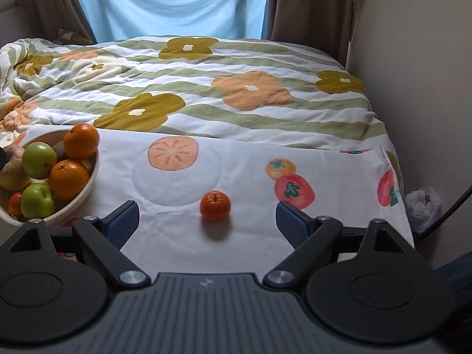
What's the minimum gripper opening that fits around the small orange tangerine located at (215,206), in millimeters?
37 millimeters

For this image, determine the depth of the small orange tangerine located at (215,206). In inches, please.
Estimated at 11.4 inches.

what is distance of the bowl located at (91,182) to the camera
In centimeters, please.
The bowl located at (91,182) sits about 30.5 centimeters away.

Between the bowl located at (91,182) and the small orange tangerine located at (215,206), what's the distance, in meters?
It's about 0.164 meters.

